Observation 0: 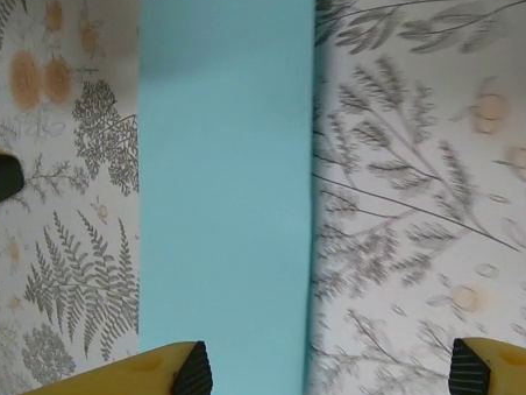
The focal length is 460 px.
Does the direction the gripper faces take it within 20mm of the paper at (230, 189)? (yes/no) no
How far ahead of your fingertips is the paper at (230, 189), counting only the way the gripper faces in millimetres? 116mm
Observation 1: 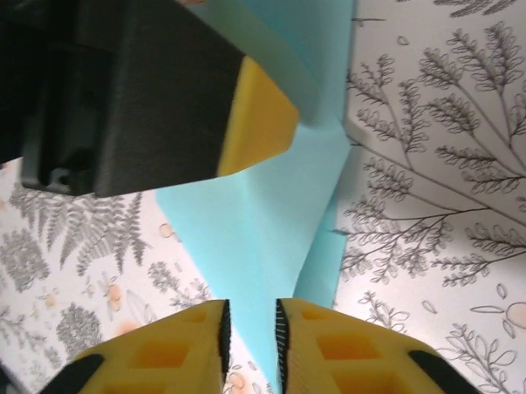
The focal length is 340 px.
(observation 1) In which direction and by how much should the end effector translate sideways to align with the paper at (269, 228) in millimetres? 8mm to the right
